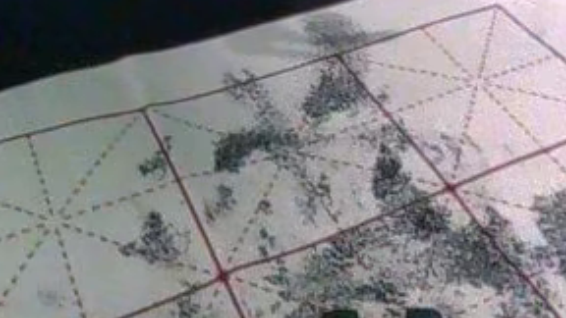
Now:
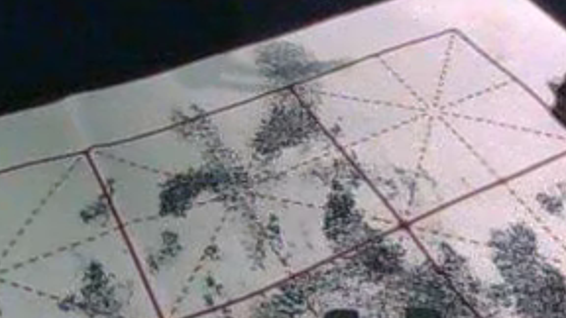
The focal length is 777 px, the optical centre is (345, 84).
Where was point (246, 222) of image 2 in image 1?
[297, 180]
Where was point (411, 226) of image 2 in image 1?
[457, 189]
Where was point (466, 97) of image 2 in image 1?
[510, 69]
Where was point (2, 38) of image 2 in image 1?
[60, 1]
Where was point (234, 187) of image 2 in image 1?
[286, 147]
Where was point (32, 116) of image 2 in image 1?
[90, 75]
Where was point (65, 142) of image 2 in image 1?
[123, 100]
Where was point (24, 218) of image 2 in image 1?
[85, 170]
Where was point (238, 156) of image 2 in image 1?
[289, 118]
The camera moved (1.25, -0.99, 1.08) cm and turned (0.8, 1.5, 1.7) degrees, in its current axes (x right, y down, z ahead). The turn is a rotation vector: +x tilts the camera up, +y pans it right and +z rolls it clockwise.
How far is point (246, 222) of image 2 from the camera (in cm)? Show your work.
In image 1: (297, 180)
Lens distortion: small
Corrected for the turn = (297, 180) rotated by (-0.8, -1.5, -1.7) degrees = (279, 193)
Shift in x = 279 - 246 = 33 px
Pixels from centre = 279 - 345 = -66 px
Depth = (focal length · move right - pixels from centre · move ahead) / shift = (777 · 1.25 - (-66) · 1.08) / 33 = (971.25 - (-71.28)) / 33 = 1042.53 / 33 = 31.6 cm
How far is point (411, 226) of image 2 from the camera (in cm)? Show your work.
In image 1: (457, 189)
Lens distortion: small
Corrected for the turn = (457, 189) rotated by (-0.8, -1.5, -1.7) degrees = (440, 197)
Shift in x = 440 - 411 = 29 px
Pixels from centre = 440 - 345 = 95 px
Depth = (focal length · move right - pixels from centre · move ahead) / shift = (777 · 1.25 - 95 · 1.08) / 29 = (971.25 - 102.6) / 29 = 868.65 / 29 = 30.0 cm
